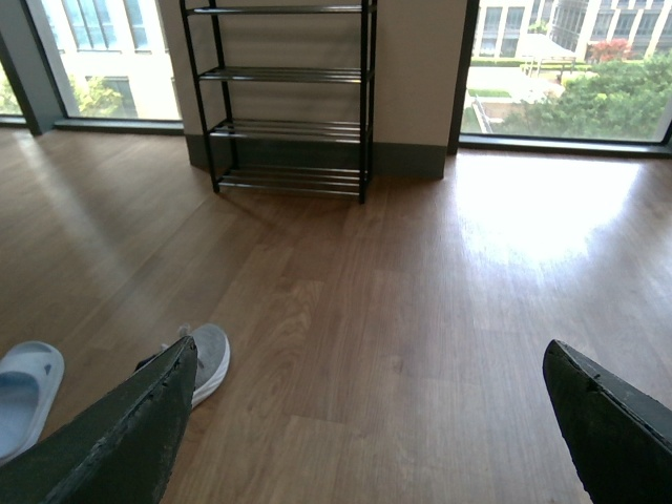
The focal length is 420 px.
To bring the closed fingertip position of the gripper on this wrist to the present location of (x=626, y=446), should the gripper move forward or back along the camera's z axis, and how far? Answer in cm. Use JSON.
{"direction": "back", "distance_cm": 2.6}

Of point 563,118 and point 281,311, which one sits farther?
point 563,118

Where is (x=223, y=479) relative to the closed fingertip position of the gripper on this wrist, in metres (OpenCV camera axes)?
(-0.164, 0.284, 0.472)

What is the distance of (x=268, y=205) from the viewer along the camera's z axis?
125.7cm

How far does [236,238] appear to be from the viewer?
108.9cm

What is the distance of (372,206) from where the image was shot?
1254 millimetres

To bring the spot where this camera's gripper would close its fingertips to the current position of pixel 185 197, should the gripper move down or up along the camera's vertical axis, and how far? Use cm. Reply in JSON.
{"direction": "up", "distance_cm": 20.5}

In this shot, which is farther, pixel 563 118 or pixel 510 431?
pixel 563 118

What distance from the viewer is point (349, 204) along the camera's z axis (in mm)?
1268

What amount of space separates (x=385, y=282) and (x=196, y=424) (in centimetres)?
48.4

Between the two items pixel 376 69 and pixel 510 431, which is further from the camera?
pixel 376 69

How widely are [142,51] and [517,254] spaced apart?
1.697 meters

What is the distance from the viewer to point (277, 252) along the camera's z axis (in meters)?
1.038

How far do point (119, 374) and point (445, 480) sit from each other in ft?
1.837

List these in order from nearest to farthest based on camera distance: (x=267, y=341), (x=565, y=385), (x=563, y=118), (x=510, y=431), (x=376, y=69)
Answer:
(x=565, y=385) → (x=510, y=431) → (x=267, y=341) → (x=376, y=69) → (x=563, y=118)

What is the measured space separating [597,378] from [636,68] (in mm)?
1914

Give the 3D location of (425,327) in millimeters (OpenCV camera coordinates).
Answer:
(175, 137, 817)

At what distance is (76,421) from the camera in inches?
2.74

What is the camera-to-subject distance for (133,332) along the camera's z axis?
31.76 inches

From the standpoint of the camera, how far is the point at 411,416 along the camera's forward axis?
651 mm

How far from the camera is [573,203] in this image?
129.2 centimetres

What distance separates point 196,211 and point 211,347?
58.0 centimetres

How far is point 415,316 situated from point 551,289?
33.2 cm

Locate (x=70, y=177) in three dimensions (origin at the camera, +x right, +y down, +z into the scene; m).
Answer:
(-0.895, -0.266, 1.397)

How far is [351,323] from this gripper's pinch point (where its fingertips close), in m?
0.732

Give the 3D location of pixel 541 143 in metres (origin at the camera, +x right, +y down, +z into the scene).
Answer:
(0.805, -0.447, 1.631)

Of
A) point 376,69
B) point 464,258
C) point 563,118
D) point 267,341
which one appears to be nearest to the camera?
point 267,341
